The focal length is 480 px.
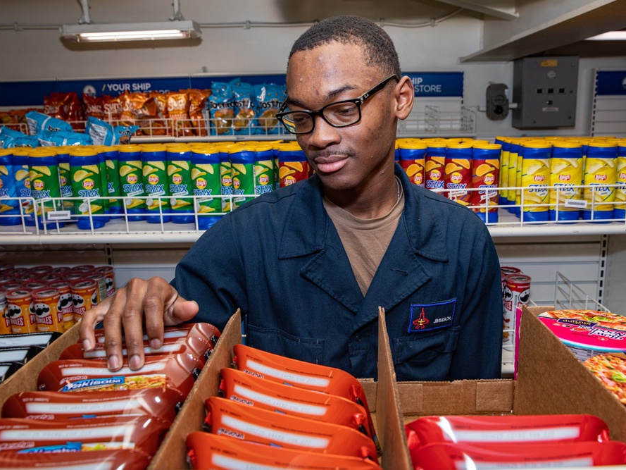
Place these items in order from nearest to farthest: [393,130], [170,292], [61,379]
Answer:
[61,379], [170,292], [393,130]

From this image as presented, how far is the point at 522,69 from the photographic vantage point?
11.3 feet

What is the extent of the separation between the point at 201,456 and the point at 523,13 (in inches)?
111

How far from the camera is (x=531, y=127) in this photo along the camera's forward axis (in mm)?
3774

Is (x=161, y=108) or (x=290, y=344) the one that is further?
(x=161, y=108)

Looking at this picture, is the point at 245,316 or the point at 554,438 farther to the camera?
the point at 245,316

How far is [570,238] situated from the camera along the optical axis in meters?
2.55

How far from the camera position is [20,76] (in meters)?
3.97

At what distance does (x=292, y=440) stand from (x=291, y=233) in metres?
0.83

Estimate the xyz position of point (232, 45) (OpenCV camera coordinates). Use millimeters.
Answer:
(-658, -1541, 3892)

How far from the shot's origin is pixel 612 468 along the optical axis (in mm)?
473

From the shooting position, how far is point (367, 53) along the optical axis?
1.22 m

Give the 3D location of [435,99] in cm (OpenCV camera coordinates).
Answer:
(98, -108, 378)

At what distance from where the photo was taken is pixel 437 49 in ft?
12.6

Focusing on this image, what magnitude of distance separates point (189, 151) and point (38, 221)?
71cm

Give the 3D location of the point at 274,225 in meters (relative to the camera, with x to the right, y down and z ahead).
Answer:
(-0.12, -0.03, 1.49)

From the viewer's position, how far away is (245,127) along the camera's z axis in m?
3.38

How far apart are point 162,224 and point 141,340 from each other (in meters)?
1.08

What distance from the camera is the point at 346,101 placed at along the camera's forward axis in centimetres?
117

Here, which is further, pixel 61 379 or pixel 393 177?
pixel 393 177

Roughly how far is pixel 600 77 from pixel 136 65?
373 centimetres

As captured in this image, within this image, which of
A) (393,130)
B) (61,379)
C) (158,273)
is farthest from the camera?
(158,273)

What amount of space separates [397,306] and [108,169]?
4.67 ft
